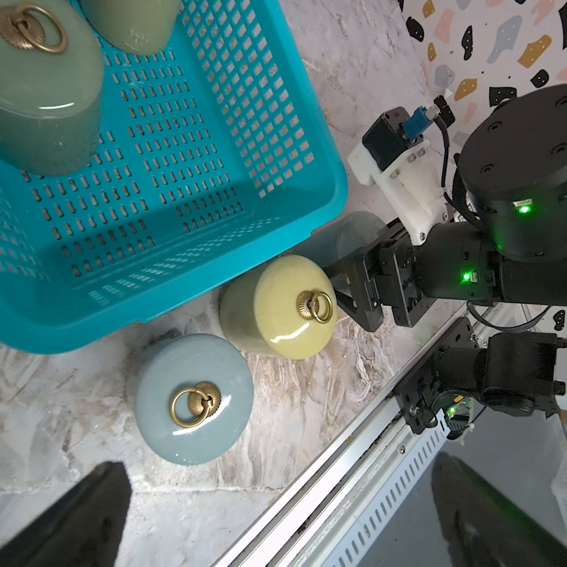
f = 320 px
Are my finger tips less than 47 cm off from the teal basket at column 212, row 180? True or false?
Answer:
True.
